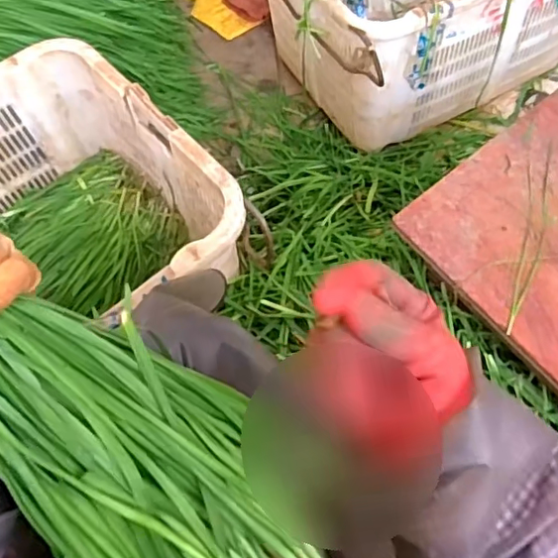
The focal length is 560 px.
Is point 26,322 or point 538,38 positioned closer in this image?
point 26,322

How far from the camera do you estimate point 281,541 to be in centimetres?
35.0

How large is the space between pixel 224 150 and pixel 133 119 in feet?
1.207

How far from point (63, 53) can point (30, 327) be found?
669 mm

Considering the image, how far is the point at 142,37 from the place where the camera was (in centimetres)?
103.1

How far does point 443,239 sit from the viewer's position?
62.6 centimetres

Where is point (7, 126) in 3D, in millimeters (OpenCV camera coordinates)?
(-425, -241, 876)

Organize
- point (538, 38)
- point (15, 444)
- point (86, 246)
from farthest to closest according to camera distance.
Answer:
point (538, 38) > point (86, 246) > point (15, 444)

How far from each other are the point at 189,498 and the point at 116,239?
695 mm

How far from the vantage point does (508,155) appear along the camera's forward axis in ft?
2.203

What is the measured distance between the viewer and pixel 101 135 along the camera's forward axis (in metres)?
0.993

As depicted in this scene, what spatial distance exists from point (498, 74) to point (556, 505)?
1.022 m

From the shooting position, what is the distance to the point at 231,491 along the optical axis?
344mm

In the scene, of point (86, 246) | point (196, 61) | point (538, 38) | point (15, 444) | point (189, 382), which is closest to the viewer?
point (15, 444)

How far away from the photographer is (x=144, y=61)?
103.5cm

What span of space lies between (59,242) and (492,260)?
2.304 feet

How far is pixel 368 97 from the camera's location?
0.983m

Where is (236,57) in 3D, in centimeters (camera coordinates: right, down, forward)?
(-10.2, -53.0, 130.1)

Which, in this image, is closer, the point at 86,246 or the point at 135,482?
the point at 135,482

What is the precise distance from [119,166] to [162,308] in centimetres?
58.4

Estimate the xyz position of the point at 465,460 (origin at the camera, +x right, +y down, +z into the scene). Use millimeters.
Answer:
(87, 84, 270)

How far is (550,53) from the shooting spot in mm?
1173
